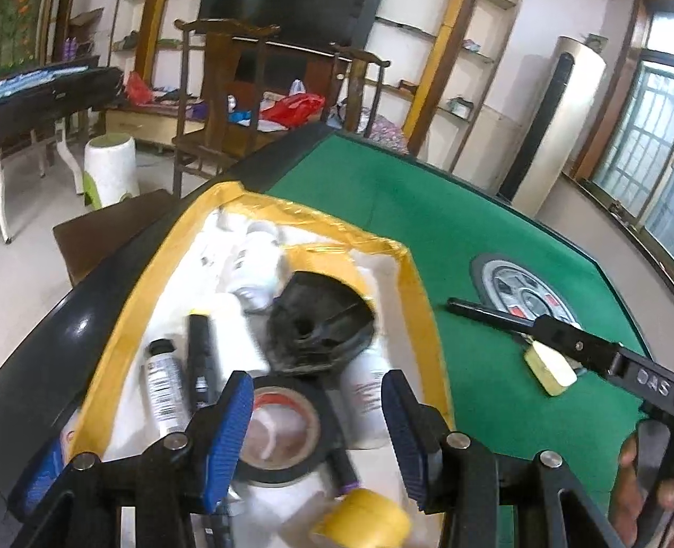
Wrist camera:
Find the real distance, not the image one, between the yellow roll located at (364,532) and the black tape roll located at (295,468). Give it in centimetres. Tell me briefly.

About 4.7 centimetres apart.

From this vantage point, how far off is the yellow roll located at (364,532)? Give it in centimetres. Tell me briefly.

It's 10.2 centimetres away.

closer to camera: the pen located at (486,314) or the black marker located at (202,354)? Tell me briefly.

The black marker is nearer.

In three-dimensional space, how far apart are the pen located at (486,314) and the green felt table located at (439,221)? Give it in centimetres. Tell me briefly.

Straight line: 20.9 centimetres.

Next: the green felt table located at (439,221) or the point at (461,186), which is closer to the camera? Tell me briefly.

The green felt table located at (439,221) is nearer the lens.

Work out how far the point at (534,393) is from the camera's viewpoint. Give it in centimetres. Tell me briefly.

Roughly 26.0 centimetres.

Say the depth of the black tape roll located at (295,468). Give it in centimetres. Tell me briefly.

Somewhere near 13.5 centimetres.

